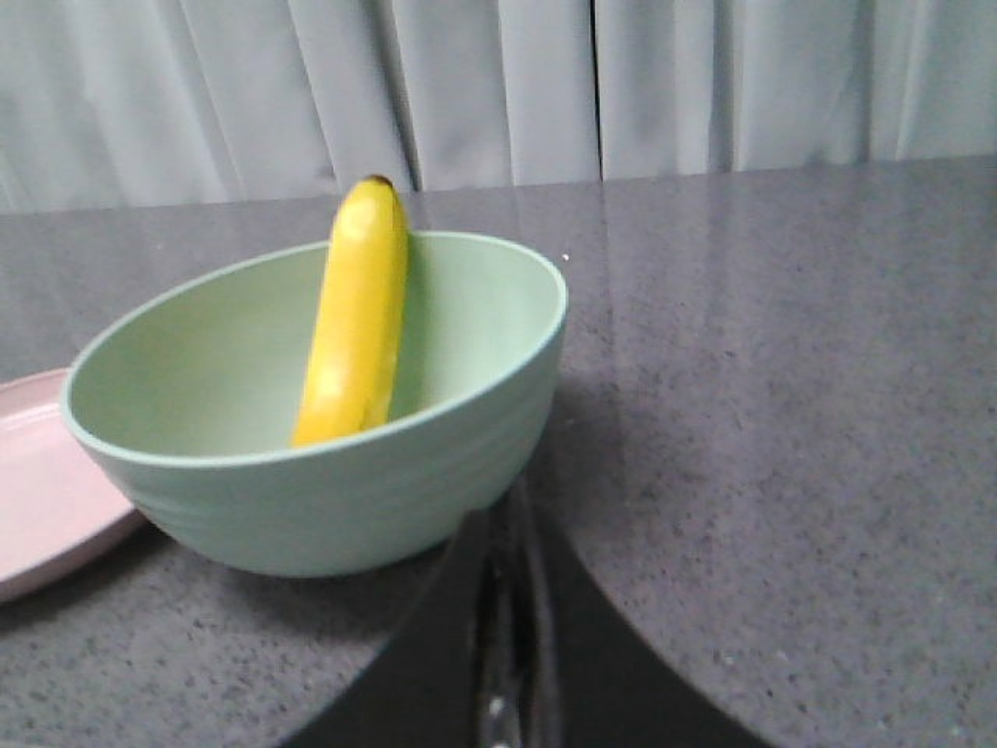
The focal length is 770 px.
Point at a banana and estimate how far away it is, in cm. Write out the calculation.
Pixel: (355, 335)
Edges: (318, 307), (402, 324)
Apparent size = √((402 − 318)² + (324 − 307)²) = 86 px
Actual size ≈ 4.0 cm
Depth = focal length × actual size / apparent size = 770 × 4.0 / 86 = 35.8 cm
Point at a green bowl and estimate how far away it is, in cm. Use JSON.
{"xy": [391, 483], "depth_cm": 24.5}
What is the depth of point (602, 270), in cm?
56.9
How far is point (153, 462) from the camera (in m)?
0.234
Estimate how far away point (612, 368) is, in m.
0.441
